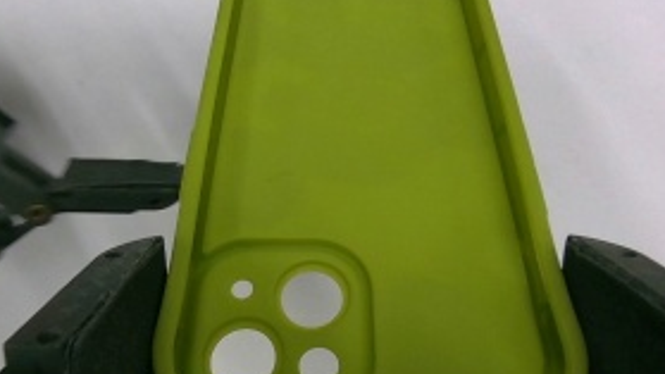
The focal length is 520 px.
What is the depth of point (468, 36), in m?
0.167
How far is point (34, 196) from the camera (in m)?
0.163
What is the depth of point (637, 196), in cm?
25.1
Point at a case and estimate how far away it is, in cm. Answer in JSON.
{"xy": [375, 163], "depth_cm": 12.4}
